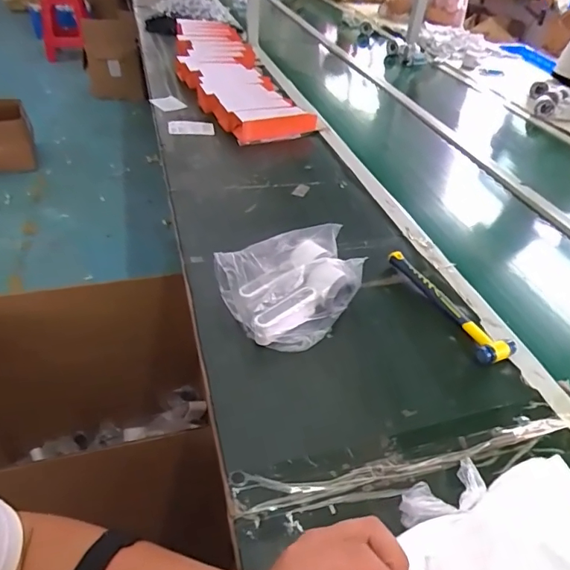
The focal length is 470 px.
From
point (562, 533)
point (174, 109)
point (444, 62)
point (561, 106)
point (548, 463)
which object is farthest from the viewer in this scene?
point (444, 62)

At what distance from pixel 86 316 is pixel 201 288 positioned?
1.216 feet

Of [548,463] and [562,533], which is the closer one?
[562,533]

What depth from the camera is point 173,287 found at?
968 millimetres

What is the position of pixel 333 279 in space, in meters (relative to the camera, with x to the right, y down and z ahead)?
(0.069, -0.008, 0.663)

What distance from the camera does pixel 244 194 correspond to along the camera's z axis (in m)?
0.958

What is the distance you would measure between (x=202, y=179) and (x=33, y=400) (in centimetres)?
58.7

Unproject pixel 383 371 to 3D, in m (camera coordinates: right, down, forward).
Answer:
(0.130, 0.114, 0.622)

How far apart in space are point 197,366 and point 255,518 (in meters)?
0.684

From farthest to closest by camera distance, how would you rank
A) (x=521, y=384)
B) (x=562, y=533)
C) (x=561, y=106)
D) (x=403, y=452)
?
(x=561, y=106) → (x=521, y=384) → (x=403, y=452) → (x=562, y=533)

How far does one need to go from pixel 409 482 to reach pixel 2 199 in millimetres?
2371

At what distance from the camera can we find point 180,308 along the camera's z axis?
1.009m

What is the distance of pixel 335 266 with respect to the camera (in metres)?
0.663

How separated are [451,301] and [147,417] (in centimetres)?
76.1

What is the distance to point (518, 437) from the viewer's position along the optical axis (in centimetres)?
53.9

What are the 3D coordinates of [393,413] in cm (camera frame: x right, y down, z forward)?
(13.2, 15.5, 56.9)

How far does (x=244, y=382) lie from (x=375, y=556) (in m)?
0.334

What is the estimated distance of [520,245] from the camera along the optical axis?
6.840ft

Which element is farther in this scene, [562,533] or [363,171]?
[363,171]

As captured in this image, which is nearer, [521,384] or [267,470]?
[267,470]

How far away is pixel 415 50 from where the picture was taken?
179.2 centimetres

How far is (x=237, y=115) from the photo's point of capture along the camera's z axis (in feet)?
3.721

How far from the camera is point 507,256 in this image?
213.2cm
